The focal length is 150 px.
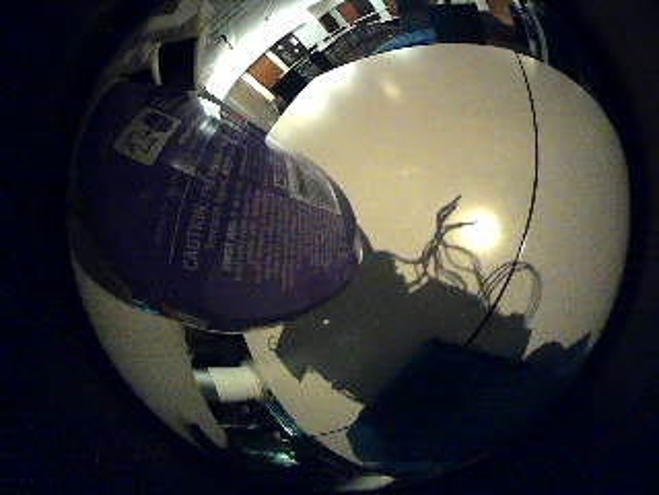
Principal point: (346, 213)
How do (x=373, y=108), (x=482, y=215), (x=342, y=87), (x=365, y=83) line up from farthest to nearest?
(x=342, y=87) > (x=365, y=83) > (x=373, y=108) > (x=482, y=215)

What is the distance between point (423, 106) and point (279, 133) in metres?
0.513

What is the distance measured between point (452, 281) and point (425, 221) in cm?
5.8

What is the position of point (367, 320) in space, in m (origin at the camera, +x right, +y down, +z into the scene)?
(0.018, 0.108, 0.127)

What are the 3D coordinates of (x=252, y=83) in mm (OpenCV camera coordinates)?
(-2255, -2887, 2524)

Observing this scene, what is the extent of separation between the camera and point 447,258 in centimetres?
11.2

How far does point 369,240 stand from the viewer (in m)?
0.160

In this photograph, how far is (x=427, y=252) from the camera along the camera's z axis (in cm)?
12.4

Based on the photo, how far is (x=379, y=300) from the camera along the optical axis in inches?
5.10

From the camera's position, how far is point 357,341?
0.122 m

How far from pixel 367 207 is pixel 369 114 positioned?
18.3cm

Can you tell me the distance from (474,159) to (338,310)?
21.4 cm

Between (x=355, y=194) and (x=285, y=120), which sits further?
(x=285, y=120)

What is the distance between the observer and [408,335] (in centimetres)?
10.2

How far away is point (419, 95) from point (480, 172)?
0.172 metres

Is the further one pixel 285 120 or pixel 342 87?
pixel 285 120

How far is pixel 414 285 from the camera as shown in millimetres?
119

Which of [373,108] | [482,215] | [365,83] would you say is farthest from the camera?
[365,83]

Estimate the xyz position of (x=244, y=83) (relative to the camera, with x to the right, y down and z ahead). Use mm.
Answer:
(-2356, -2781, 2351)

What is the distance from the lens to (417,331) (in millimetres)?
101

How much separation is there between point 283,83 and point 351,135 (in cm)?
232.5

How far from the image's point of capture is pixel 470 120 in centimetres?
14.1

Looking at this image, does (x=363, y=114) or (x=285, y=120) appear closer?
(x=363, y=114)
